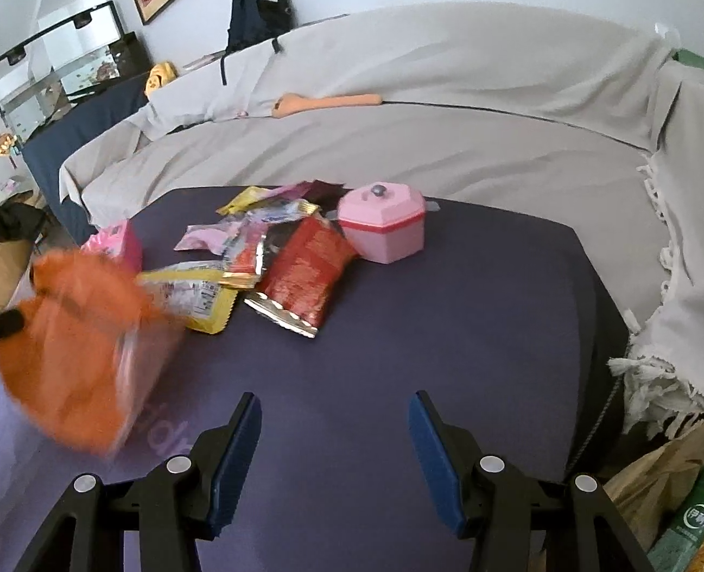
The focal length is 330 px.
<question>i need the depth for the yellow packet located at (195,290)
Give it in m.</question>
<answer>about 0.233 metres</answer>
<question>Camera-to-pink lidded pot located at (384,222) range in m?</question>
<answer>about 0.220 metres</answer>
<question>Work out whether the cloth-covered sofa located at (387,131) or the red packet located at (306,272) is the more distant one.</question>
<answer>the cloth-covered sofa</answer>
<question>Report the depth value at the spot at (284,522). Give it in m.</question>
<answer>about 0.115 metres</answer>
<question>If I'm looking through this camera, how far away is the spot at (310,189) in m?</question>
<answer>about 0.305 metres</answer>
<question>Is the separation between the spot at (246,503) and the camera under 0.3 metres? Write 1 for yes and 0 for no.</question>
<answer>1</answer>
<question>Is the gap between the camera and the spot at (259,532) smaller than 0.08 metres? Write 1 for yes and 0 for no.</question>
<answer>0</answer>
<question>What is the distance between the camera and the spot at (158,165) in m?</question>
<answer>about 0.884 metres</answer>
